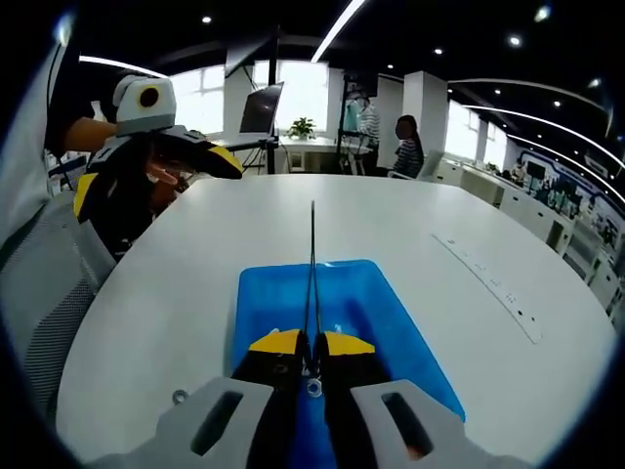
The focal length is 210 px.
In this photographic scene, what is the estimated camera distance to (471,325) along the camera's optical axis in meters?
0.172

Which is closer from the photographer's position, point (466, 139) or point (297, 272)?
point (297, 272)

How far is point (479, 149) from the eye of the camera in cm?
389.0

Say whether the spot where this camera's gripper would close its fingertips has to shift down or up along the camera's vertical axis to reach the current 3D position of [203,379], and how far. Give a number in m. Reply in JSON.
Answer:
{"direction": "down", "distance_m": 0.052}

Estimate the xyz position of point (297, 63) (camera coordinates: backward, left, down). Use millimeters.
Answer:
(-3113, 339, -3633)

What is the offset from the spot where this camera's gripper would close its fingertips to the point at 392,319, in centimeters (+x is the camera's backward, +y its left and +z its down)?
(-2.1, -5.8, 0.2)

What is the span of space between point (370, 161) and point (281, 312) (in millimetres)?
2452

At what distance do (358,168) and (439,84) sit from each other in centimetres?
314.7

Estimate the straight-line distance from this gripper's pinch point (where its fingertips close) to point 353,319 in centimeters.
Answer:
7.4

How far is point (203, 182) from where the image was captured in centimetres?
60.7

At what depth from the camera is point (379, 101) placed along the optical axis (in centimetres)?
362.3

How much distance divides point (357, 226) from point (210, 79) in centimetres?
483.8

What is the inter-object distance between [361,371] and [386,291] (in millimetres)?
101

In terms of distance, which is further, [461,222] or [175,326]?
[461,222]

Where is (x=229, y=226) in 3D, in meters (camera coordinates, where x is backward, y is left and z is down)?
(-0.344, 0.148, -0.023)

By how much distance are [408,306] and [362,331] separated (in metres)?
0.070

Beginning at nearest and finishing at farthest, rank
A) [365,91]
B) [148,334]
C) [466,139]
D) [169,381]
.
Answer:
[169,381], [148,334], [365,91], [466,139]

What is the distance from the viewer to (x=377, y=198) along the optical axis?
1.708 feet

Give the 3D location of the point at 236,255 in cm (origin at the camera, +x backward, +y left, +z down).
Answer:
(-27.2, 10.7, 2.2)

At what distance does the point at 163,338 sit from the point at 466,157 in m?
5.944

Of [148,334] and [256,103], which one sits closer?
[148,334]

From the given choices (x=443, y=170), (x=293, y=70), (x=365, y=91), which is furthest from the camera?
(x=293, y=70)

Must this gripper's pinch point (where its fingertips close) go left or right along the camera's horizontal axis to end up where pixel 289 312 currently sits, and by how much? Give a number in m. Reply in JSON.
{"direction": "left", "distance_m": 0.027}

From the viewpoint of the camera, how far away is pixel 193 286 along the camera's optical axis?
21.1 centimetres

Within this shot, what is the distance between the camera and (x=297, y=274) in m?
0.178

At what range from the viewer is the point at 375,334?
16.5 centimetres

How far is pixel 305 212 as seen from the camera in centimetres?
41.0
